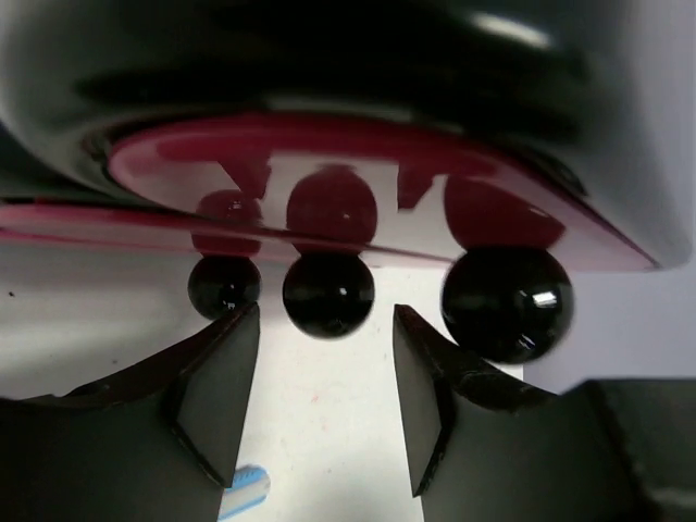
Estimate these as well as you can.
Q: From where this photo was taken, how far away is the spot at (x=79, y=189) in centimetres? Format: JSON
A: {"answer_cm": 6.3}
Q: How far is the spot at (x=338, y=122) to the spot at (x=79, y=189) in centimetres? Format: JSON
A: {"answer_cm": 4.5}
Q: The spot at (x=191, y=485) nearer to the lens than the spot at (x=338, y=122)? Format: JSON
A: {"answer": false}
